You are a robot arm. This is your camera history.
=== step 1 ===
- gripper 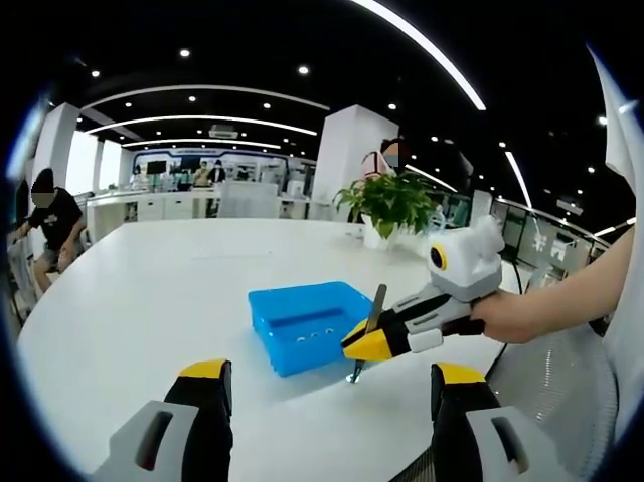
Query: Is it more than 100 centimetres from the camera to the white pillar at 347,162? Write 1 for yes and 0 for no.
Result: 1
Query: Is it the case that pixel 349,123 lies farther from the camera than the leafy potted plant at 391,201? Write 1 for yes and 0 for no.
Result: 1
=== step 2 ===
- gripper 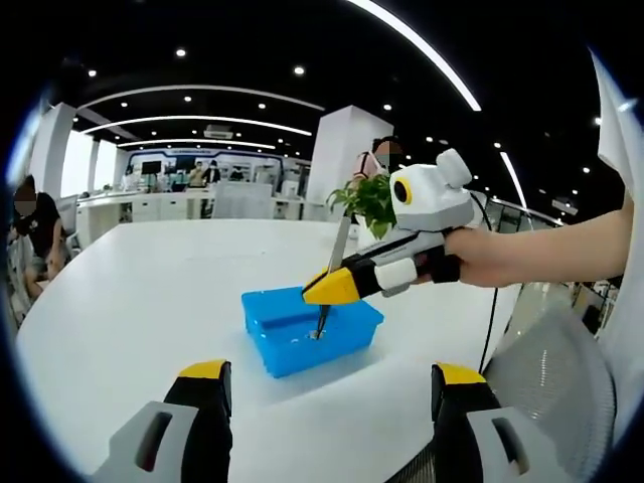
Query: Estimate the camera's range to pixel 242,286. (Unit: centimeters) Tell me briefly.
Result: Roughly 39.8 centimetres.
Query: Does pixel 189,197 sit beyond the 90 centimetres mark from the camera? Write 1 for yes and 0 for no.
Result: 1
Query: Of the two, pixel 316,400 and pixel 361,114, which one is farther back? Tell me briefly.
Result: pixel 361,114
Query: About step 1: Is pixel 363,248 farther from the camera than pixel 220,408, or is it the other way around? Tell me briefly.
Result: Pixel 363,248, by depth.
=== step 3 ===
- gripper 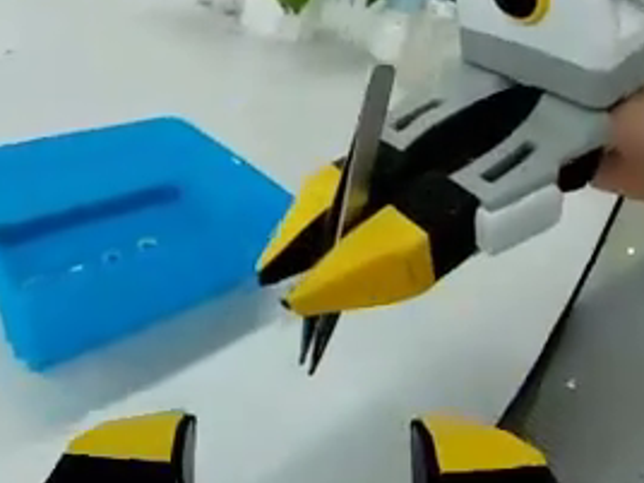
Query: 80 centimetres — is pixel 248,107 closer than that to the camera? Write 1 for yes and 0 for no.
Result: 1
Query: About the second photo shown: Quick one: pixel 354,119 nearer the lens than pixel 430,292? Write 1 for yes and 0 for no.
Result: 0
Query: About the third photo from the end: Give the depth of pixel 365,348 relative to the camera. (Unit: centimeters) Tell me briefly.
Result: It's roughly 19.3 centimetres from the lens.
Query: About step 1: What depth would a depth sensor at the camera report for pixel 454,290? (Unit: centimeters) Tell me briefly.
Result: About 18.2 centimetres.
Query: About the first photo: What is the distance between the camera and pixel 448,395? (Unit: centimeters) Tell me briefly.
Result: 6.8 centimetres from the camera.
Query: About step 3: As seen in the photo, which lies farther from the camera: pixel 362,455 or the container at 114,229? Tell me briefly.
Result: The container at 114,229, by depth.
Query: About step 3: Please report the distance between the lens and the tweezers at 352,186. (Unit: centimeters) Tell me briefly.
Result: 16.7 centimetres, roughly.
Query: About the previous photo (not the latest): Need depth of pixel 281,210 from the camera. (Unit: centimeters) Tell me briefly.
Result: Somewhere near 373.1 centimetres.
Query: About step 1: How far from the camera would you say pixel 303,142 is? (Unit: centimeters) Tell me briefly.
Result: Its depth is about 447.7 centimetres.
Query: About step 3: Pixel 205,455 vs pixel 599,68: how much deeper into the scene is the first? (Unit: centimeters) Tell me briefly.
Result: 4.9 centimetres more distance.
